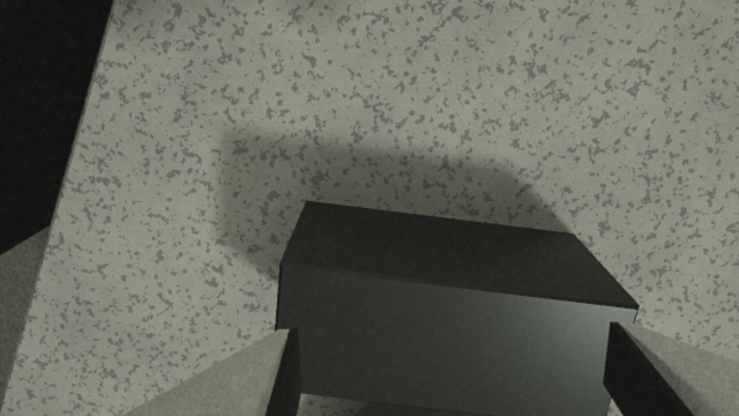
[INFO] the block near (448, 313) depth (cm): 18.9
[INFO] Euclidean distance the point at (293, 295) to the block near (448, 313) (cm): 5.2
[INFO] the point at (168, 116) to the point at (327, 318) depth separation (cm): 5.1
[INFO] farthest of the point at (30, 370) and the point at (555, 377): point at (30, 370)
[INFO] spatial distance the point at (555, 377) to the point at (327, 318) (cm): 8.2
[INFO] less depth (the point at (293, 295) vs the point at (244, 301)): point at (293, 295)
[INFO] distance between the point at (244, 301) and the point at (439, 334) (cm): 11.3
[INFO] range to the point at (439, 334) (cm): 19.1
